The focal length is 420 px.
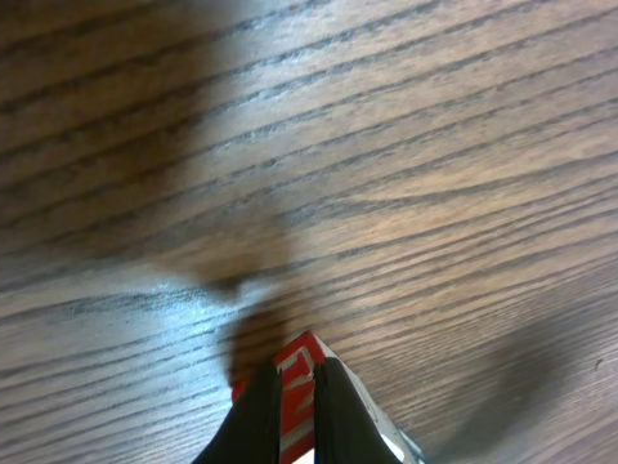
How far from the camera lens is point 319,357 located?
0.110m

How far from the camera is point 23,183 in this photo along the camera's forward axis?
77mm

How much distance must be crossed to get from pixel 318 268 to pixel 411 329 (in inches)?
1.74

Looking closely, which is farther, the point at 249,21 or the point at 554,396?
the point at 554,396

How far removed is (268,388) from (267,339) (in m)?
0.038

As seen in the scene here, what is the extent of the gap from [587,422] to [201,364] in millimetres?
208

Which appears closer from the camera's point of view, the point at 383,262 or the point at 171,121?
the point at 171,121

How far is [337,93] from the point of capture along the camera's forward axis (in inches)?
3.53

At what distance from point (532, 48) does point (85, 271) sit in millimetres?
115

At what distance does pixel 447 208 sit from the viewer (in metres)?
0.115

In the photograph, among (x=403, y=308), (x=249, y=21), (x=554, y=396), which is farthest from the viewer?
(x=554, y=396)

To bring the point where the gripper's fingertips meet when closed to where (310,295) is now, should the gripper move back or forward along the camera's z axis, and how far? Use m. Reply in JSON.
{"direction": "forward", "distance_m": 0.018}

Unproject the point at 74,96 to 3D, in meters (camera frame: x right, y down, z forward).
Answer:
(-0.042, -0.024, 0.073)

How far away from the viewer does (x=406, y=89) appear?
94mm

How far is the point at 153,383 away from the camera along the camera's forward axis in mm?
109

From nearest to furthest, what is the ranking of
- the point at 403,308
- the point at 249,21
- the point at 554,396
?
1. the point at 249,21
2. the point at 403,308
3. the point at 554,396

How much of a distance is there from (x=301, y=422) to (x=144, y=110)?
7.3cm

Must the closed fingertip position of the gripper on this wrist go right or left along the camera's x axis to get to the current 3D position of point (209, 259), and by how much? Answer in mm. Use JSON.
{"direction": "left", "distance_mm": 19}

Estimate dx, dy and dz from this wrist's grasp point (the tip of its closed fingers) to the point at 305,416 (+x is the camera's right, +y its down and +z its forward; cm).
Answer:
(0.4, 0.7, -0.2)

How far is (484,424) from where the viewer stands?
0.180 metres

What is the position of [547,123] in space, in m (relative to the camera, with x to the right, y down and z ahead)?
(0.064, -0.029, 0.113)

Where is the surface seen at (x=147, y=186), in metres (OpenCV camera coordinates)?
(-0.033, -0.009, 0.085)

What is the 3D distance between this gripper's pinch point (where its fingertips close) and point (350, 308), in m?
0.033

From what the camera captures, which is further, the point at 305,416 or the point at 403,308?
the point at 403,308

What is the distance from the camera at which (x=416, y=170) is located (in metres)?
0.106

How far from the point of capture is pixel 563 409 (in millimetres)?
198

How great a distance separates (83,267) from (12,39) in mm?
45
